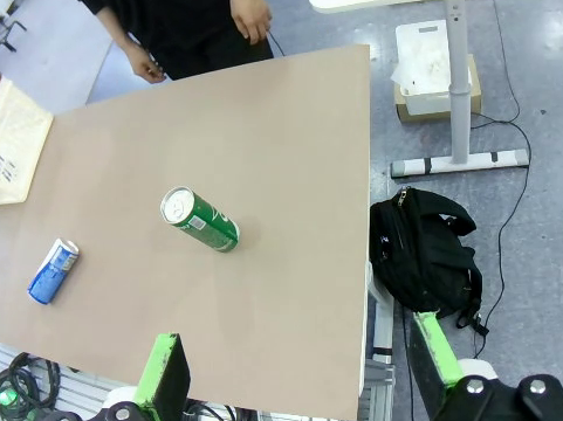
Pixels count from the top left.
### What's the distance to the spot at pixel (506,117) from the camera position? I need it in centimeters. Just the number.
146.4

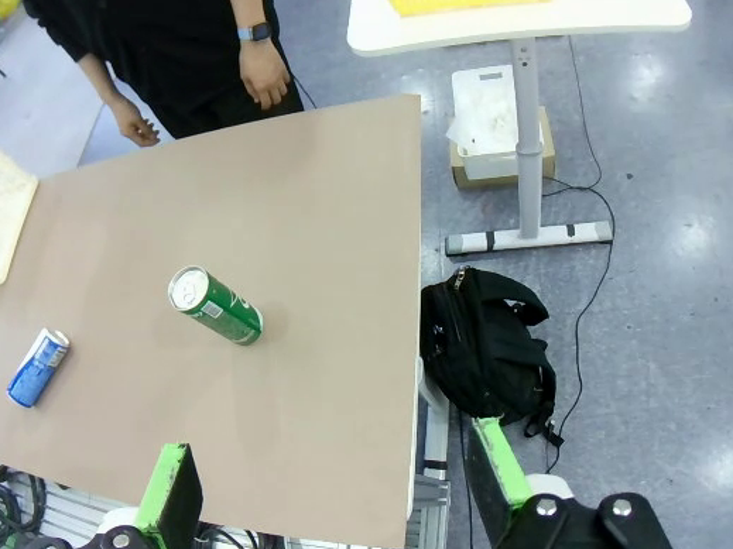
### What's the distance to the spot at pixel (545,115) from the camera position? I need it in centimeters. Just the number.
158.6

